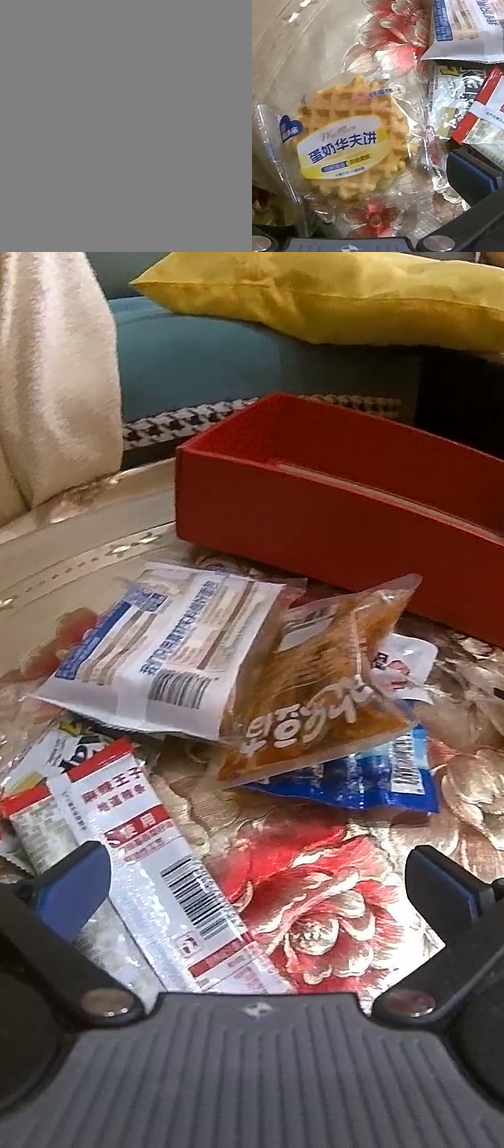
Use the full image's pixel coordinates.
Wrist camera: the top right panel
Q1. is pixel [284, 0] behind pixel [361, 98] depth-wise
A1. yes

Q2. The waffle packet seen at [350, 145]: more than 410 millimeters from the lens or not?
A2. no

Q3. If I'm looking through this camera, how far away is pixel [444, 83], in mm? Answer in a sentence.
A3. Seen from the camera, pixel [444, 83] lies at a depth of 209 millimeters.

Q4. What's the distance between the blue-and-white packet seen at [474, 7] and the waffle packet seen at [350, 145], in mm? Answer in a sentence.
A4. The actual distance between the blue-and-white packet seen at [474, 7] and the waffle packet seen at [350, 145] is close to 136 millimeters.

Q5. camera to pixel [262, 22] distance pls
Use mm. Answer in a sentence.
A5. The estimated depth of pixel [262, 22] from the camera is 254 millimeters.

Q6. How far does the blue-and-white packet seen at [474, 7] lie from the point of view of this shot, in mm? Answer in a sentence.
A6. Seen from the camera, the blue-and-white packet seen at [474, 7] lies at a depth of 213 millimeters.

